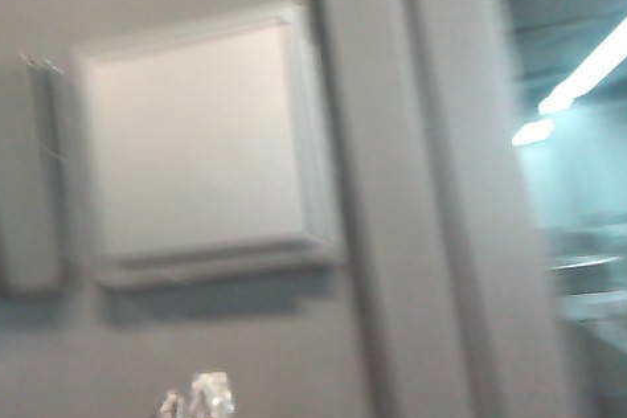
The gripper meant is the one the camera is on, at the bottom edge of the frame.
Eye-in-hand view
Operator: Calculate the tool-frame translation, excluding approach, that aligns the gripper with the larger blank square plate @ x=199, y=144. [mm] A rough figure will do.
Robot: Left 10 mm, down 23 mm
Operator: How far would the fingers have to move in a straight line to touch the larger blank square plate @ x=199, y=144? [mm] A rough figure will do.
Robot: Approx. 127 mm
